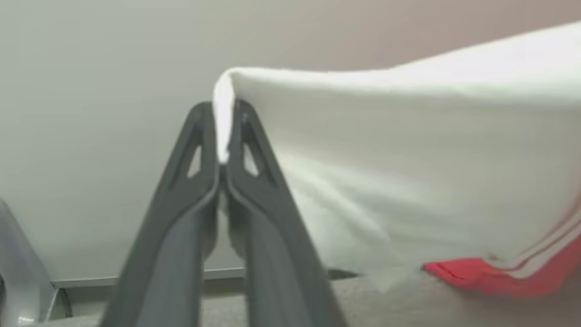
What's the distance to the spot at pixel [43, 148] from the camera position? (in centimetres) 35.9 cm
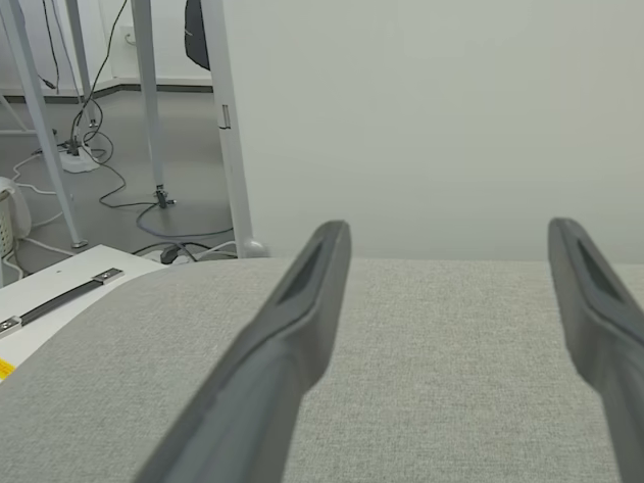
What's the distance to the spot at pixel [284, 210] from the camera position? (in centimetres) 72.3 cm
